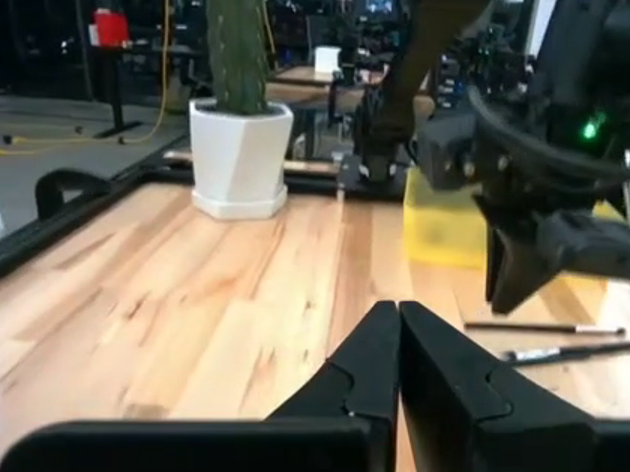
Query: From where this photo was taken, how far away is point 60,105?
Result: 18.2 ft
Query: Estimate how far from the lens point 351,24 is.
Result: 6.5 ft
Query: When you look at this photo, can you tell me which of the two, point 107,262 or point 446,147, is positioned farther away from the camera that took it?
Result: point 107,262
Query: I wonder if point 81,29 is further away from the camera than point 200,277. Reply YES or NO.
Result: YES
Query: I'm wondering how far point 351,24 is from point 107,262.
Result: 5.7 ft
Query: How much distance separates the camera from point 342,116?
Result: 6.5 ft
